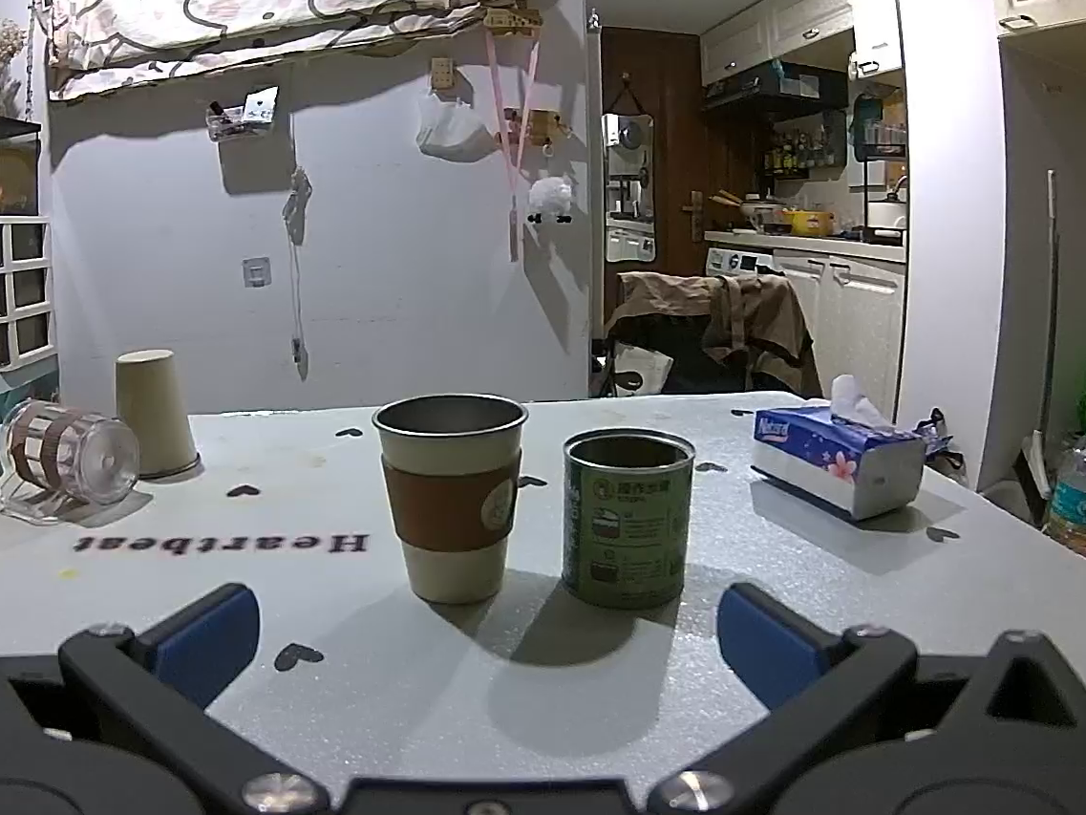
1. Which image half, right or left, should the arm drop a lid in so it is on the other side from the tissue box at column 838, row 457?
left
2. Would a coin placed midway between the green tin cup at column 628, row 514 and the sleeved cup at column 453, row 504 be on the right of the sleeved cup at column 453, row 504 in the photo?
yes
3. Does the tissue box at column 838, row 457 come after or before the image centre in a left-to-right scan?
after
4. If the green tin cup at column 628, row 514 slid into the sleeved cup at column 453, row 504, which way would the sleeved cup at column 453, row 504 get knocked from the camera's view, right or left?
left
